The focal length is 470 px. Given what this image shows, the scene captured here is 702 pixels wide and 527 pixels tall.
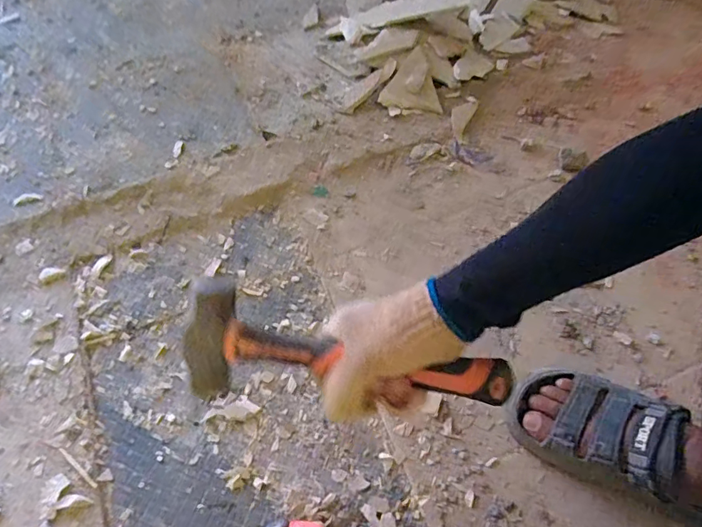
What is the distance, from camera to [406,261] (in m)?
0.678

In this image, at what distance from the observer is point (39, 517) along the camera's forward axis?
52.1 centimetres

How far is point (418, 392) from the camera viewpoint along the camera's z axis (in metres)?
0.390

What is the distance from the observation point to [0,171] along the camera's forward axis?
751 mm

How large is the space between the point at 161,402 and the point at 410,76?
2.098 ft

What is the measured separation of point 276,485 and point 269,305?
22.9 centimetres

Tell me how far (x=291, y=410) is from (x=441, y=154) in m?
0.462

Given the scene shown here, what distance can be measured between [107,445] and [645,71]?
42.14 inches

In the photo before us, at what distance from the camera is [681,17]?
947 millimetres

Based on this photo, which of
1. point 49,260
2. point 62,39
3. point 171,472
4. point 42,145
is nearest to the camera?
point 171,472

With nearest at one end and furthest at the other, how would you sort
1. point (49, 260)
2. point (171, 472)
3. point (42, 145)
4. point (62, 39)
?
point (171, 472) < point (49, 260) < point (42, 145) < point (62, 39)

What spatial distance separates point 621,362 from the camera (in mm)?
606

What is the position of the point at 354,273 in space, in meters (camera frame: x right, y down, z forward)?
(0.005, 0.015, 0.675)

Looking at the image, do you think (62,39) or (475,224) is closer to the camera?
(475,224)

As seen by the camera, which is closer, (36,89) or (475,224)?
(475,224)

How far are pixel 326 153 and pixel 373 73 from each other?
183mm

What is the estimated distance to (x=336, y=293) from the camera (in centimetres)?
66.2

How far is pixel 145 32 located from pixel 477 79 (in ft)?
2.105

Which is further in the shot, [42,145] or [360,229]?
[42,145]

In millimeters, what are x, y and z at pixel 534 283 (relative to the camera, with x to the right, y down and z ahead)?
(145, 16, 372)

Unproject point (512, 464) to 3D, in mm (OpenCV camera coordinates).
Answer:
(188, 233, 547)

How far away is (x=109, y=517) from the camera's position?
1.727ft

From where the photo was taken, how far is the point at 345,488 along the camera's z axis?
544 millimetres
